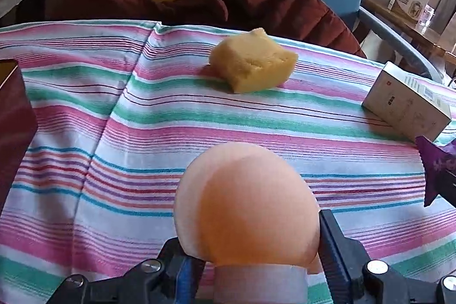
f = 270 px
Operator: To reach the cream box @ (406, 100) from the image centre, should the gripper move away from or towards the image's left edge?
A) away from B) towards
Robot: A) away from
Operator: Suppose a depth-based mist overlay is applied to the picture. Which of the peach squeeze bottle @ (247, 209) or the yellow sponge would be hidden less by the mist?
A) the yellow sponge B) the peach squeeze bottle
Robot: B) the peach squeeze bottle
